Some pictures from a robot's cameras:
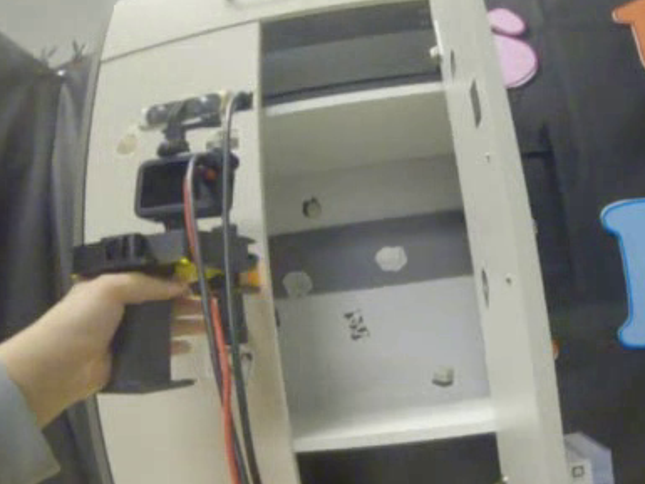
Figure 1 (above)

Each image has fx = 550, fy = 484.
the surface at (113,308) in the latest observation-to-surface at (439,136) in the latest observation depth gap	17.1 inches
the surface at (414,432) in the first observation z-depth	20.5 inches
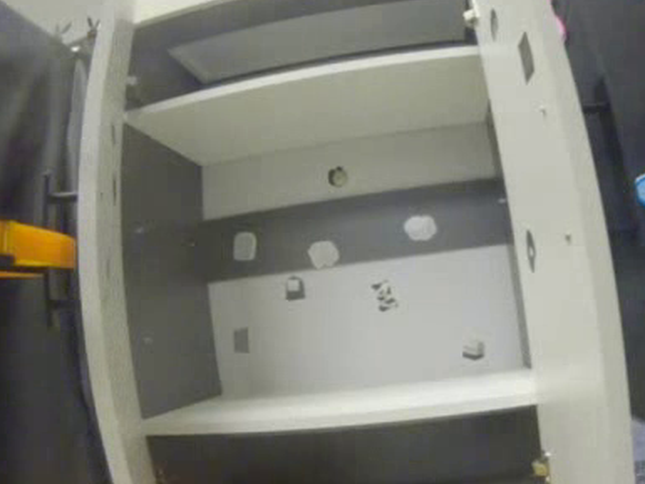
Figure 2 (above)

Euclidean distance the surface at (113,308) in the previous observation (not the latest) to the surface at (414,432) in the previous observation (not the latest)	13.7 inches
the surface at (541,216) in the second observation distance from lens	14.8 inches
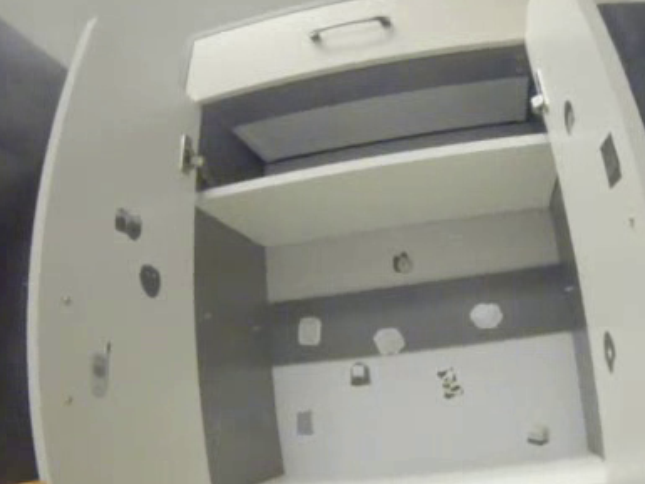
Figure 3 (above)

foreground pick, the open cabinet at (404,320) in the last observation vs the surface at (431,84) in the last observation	The surface at (431,84) in the last observation
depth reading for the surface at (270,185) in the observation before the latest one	36.0 inches
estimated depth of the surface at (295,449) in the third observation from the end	21.7 inches
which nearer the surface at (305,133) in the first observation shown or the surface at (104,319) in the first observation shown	The surface at (104,319) in the first observation shown
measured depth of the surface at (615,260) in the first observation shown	33.1 inches
